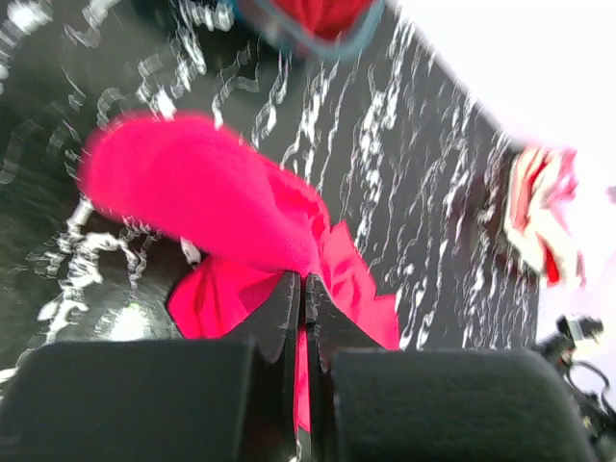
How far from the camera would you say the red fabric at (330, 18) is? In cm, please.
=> About 43.2 centimetres.
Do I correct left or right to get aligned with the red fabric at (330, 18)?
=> Right.
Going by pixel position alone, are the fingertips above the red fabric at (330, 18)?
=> No.
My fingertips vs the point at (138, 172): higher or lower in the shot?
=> Lower.
